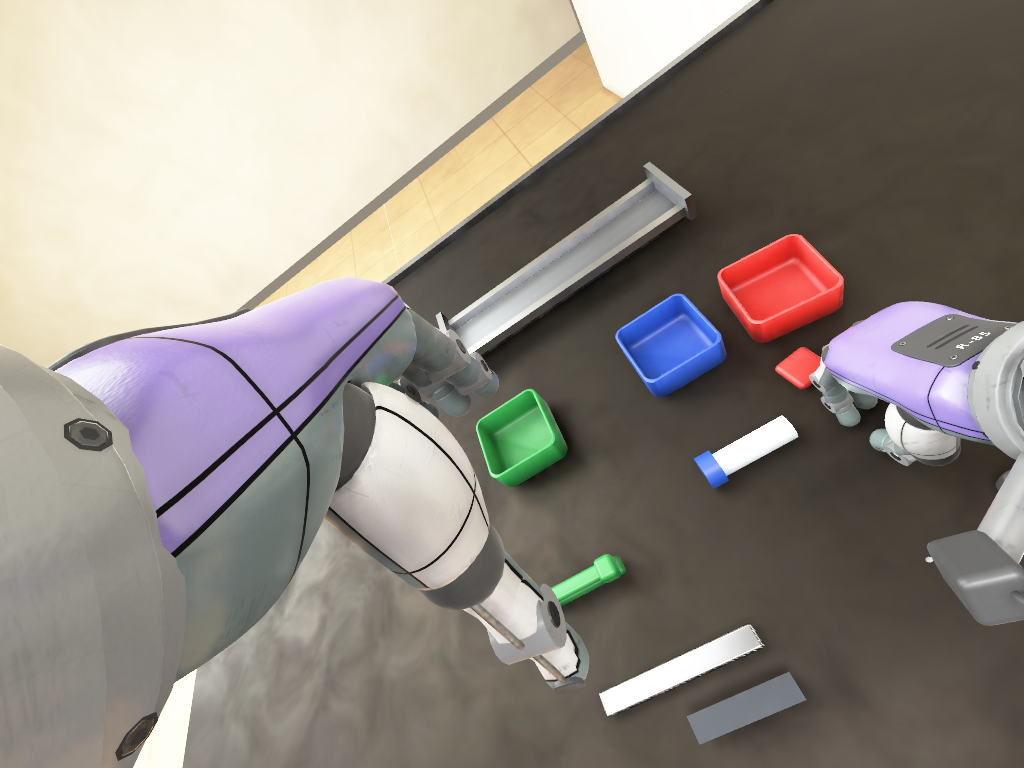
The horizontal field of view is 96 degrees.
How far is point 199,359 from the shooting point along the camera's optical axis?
6.4cm

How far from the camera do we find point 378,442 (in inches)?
3.39

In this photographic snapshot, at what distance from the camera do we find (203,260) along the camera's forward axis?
3232 millimetres

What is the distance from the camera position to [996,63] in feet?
1.415

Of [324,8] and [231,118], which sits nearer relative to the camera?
[324,8]

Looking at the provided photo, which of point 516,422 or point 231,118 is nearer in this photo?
point 516,422

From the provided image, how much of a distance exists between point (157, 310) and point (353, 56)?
2.256 metres

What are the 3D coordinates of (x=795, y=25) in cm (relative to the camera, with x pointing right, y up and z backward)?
(36.6, 46.2, -60.0)

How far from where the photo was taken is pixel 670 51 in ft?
5.292

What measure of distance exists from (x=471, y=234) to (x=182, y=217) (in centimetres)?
317.7

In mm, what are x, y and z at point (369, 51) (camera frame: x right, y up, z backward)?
(-825, 1925, -2693)

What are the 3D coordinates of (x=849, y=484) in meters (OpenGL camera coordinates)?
(0.239, -0.071, -0.329)

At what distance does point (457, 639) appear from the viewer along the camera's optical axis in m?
0.419

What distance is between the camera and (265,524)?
0.201 feet

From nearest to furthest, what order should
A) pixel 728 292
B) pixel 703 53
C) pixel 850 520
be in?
pixel 850 520, pixel 728 292, pixel 703 53

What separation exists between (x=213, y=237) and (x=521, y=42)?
2378mm

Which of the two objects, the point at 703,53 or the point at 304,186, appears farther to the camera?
the point at 304,186

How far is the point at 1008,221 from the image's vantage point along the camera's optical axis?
1.183 ft

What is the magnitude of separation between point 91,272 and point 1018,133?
13.844 ft

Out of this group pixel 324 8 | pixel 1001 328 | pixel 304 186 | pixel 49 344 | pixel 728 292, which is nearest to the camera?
pixel 1001 328

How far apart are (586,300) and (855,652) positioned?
39.0 centimetres

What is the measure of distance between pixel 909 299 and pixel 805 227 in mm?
119

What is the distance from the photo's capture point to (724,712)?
0.291 metres
